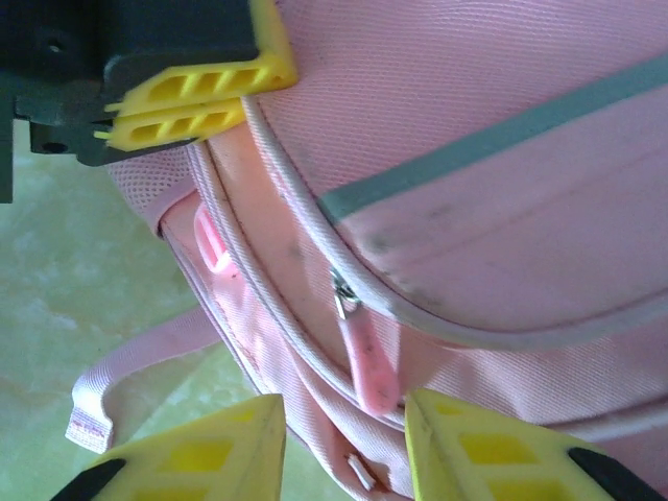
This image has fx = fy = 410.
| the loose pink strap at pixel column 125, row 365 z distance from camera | 0.20 m. |
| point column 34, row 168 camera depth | 0.27 m. |
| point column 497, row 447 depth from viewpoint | 0.07 m. |
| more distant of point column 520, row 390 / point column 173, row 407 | Point column 173, row 407. |
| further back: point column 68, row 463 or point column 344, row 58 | Point column 68, row 463. |
